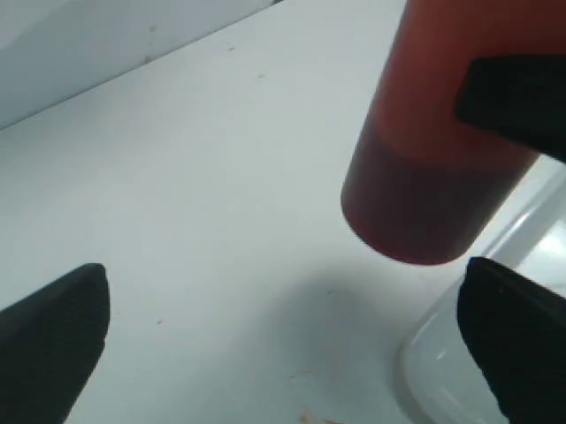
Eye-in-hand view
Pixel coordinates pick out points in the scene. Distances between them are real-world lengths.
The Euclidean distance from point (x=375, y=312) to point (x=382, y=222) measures 12.6 centimeters.
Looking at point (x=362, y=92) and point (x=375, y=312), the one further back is point (x=362, y=92).
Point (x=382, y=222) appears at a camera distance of 16.3 centimeters.
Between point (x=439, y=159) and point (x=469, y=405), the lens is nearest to point (x=439, y=159).
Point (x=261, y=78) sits 40.6 centimeters from the camera.
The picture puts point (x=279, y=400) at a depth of 24.2 centimeters.
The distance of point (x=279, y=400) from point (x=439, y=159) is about 17.3 centimeters.
